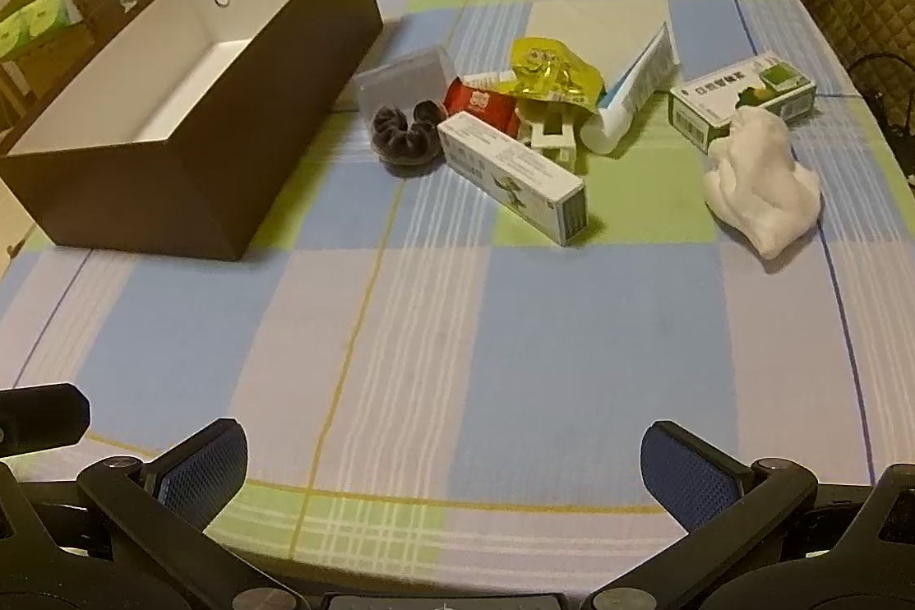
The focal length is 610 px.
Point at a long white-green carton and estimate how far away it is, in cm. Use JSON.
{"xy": [515, 175], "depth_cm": 38.1}
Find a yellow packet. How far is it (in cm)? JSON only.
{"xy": [548, 68], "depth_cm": 44.1}
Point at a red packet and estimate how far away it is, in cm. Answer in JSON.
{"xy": [482, 103], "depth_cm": 46.6}
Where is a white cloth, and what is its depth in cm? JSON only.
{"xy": [762, 183], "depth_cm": 32.9}
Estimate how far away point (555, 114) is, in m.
0.428
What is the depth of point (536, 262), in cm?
38.1
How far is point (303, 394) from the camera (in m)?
0.349
